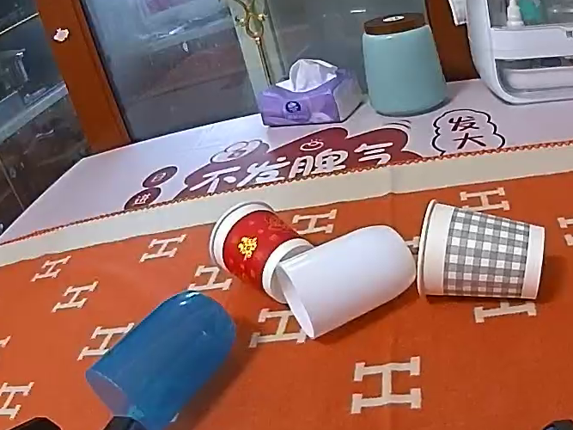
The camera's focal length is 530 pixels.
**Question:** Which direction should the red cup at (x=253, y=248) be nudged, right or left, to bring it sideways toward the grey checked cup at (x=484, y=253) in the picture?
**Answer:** right

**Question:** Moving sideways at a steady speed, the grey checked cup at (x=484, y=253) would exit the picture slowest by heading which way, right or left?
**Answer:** left

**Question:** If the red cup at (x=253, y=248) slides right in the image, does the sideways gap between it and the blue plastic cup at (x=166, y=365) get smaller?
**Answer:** no

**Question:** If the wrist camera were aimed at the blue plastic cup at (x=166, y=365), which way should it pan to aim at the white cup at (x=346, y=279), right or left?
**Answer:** right

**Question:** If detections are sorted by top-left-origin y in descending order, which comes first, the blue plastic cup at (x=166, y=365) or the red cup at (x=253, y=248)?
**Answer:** the blue plastic cup

